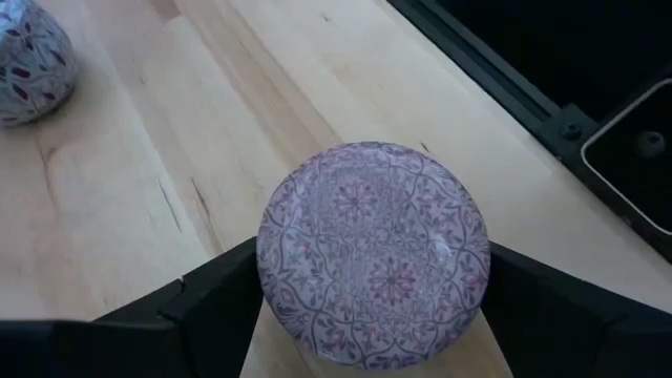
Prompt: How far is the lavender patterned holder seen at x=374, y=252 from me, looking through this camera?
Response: Approximately 82 mm

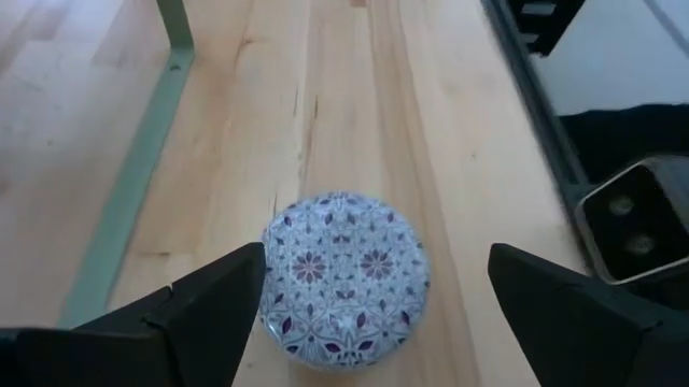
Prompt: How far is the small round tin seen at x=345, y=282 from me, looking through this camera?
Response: Approximately 113 mm

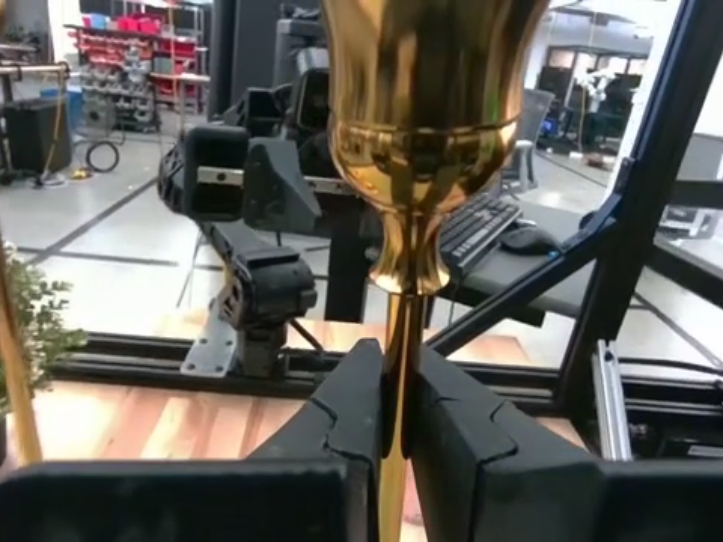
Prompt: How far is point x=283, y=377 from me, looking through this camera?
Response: Approximately 543 mm

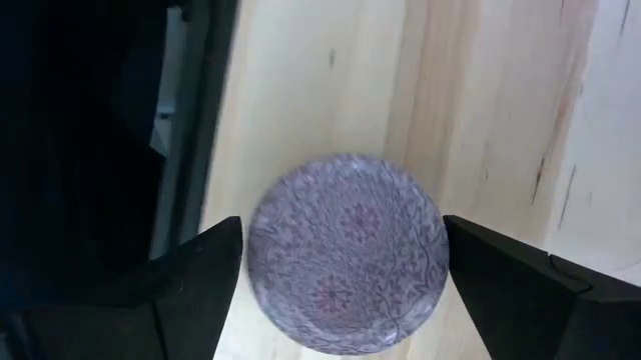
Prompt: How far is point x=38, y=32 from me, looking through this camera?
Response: Approximately 139 mm

